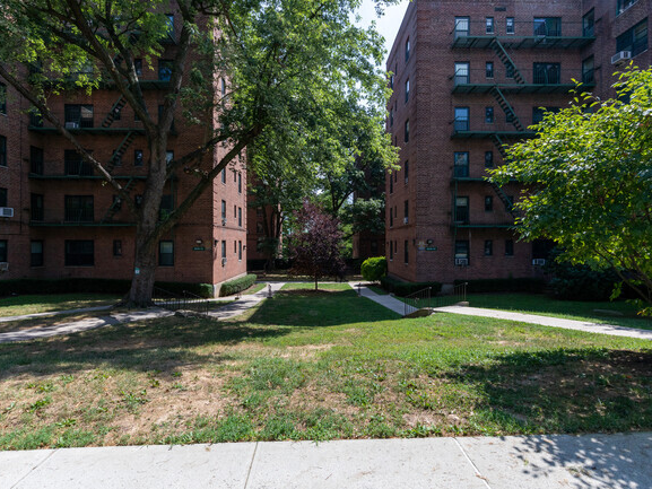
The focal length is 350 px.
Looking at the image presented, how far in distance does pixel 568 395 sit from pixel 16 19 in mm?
16501

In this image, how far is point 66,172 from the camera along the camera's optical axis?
21.4 m

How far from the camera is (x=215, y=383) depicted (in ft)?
17.7

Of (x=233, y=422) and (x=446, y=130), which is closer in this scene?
(x=233, y=422)

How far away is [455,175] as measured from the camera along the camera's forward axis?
844 inches

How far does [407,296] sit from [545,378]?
1497 centimetres

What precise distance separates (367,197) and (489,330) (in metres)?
33.8

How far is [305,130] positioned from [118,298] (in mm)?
14444

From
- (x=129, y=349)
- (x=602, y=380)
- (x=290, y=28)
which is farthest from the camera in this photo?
(x=290, y=28)

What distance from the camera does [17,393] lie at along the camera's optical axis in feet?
16.1

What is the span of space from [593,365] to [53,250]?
85.4 ft

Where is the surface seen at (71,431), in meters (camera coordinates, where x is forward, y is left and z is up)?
(3.98, 2.88, -2.13)

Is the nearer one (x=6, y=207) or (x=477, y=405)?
(x=477, y=405)

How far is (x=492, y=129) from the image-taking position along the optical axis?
855 inches

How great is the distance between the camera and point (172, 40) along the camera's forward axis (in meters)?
19.2

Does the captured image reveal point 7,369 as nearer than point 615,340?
Yes

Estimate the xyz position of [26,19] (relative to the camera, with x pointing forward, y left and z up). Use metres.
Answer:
(10.58, 9.04, 6.79)

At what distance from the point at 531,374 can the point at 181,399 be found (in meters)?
5.42

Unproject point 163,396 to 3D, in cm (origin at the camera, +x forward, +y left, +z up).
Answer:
(486, 225, -211)

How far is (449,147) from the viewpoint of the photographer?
70.3 ft

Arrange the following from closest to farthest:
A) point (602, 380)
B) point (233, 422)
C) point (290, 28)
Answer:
point (233, 422)
point (602, 380)
point (290, 28)

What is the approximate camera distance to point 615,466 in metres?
3.42

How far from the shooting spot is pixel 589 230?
5.43m
